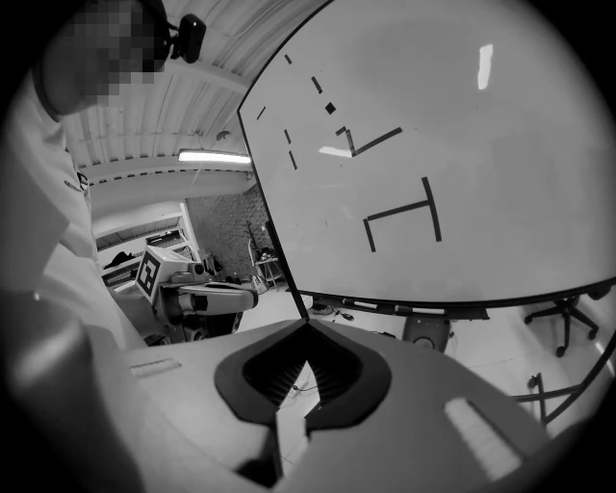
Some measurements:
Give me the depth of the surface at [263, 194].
548 mm.

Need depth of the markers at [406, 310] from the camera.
280 mm.

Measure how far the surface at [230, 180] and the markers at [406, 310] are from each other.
3677 mm.

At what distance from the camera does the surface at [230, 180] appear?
2910 mm.

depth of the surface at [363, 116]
233 mm.

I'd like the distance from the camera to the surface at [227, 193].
3057 mm.

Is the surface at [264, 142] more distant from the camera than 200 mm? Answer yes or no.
Yes.

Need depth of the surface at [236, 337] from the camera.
67 mm.

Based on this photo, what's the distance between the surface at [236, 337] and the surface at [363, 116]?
391 mm.

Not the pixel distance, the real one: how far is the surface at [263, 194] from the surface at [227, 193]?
3210 mm.

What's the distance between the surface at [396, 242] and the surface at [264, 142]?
535 mm.

